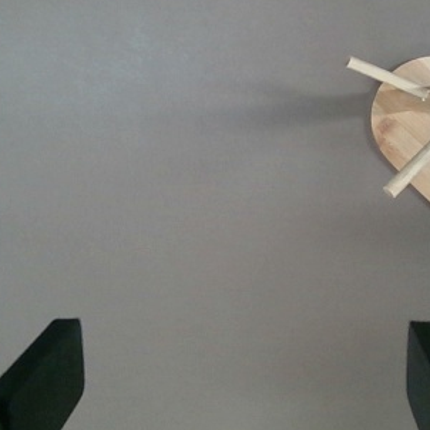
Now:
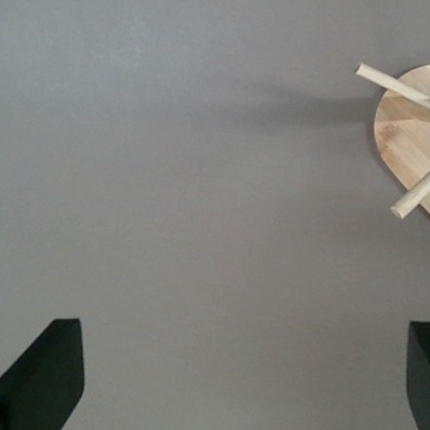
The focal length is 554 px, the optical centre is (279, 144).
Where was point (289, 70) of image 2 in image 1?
[286, 71]
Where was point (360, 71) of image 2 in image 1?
[351, 64]
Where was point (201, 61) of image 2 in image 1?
[200, 67]
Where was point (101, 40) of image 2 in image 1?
[104, 52]
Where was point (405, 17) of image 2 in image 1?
[394, 13]
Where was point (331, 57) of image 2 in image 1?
[325, 56]
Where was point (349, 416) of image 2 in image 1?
[364, 406]
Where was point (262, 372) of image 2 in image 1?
[276, 367]
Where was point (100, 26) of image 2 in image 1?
[102, 39]
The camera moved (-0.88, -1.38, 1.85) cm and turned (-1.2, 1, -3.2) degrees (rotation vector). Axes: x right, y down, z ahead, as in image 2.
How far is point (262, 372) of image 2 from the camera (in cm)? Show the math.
In image 1: (276, 367)
Lens distortion: small
Without the rotation = (276, 367) rotated by (1.2, -1, 3.2) degrees = (254, 353)
Parallax in y = 353 - 372 = -19 px
Pixels from centre = 353 - 144 = 209 px
Depth = (focal length * move down - pixels from centre * move ahead) / parallax = (554 * (-1.38) - 209 * 1.85) / (-19) = (-764.52 - 386.65) / (-19) = -1151.17 / (-19) = 60.6 cm
